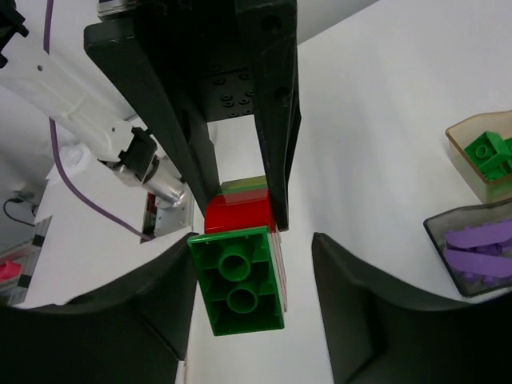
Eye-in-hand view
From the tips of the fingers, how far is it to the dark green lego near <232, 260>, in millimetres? 20 mm
